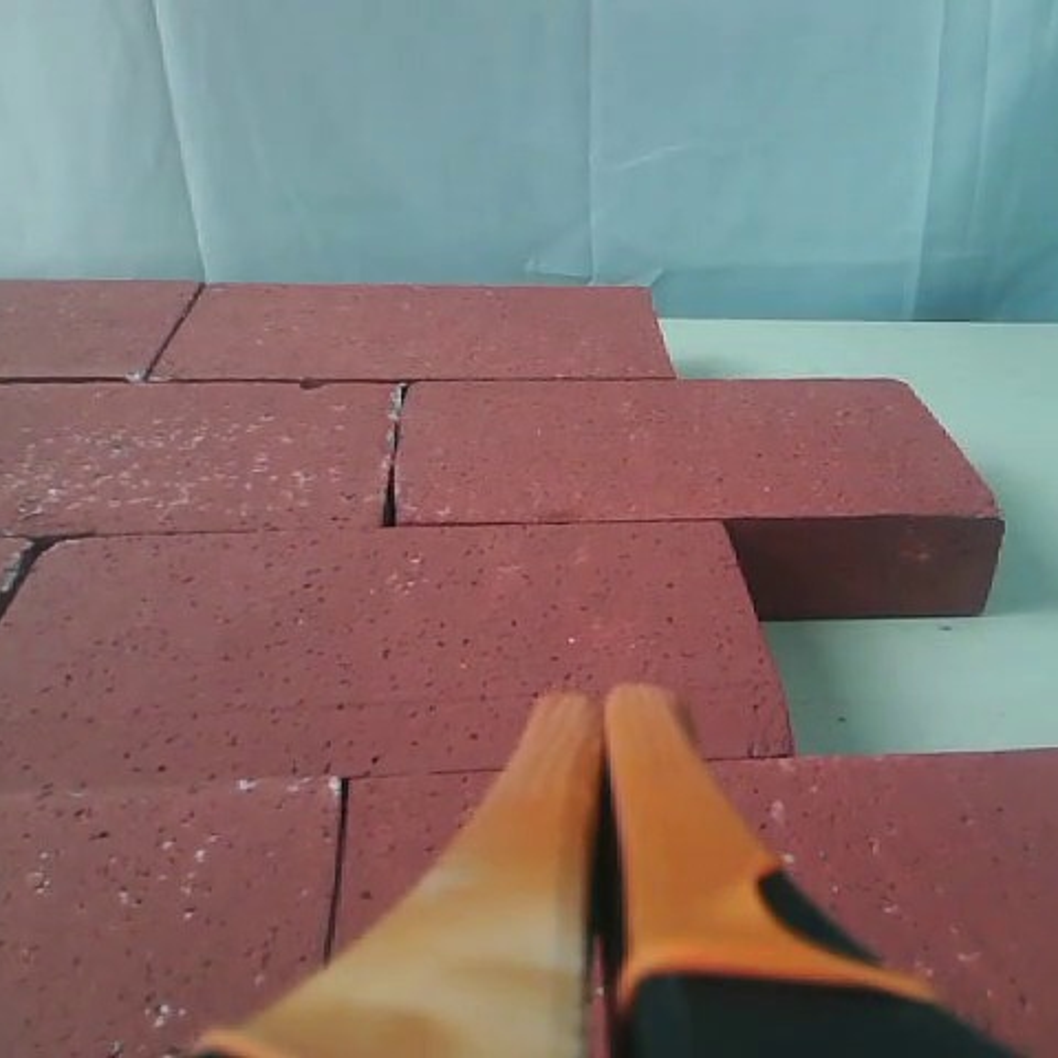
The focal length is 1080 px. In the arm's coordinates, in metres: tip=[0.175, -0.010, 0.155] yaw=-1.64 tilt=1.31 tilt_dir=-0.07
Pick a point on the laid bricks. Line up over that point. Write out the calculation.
Laid bricks: pixel (355, 629)
Going straight down, the gripper lands: below the picture
Error right in the picture ≈ -0.076 m
Error up in the picture ≈ 0.175 m
Picture right, in the arm's axes = (cos(yaw), sin(yaw)) = (cos(-1.64), sin(-1.64)) = (-0.069, -0.998)
Picture up, in the arm's axes = (-sin(yaw), cos(yaw)) = (0.998, -0.069)
Move = error right · picture right + error up · picture up = -0.076 · (-0.069, -0.998) + 0.175 · (0.998, -0.069) = (0.180, 0.064) m
Target = tip + move = (0.175, -0.010) + (0.180, 0.064) = (0.355, 0.054) m
Distance to move = √(0.180² + 0.064²) = 0.191 m
Lined up before the move (within 0.02 m)? 0.191 ≥ 0.02, so no
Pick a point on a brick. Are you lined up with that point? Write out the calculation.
Brick: pixel (684, 452)
Going straight down, the gripper lands: below the picture
Error right in the picture ≈ 0.036 m
Error up in the picture ≈ 0.294 m
Picture right, in the arm's axes = (cos(yaw), sin(yaw)) = (cos(-1.64), sin(-1.64)) = (-0.069, -0.998)
Picture up, in the arm's axes = (-sin(yaw), cos(yaw)) = (0.998, -0.069)
Move = error right · picture right + error up · picture up = 0.036 · (-0.069, -0.998) + 0.294 · (0.998, -0.069) = (0.291, -0.056) m
Target = tip + move = (0.175, -0.010) + (0.291, -0.056) = (0.466, -0.066) m
Distance to move = √(0.291² + (-0.056)²) = 0.296 m
Lined up (within 0.02 m)? 0.296 ≥ 0.02, so no
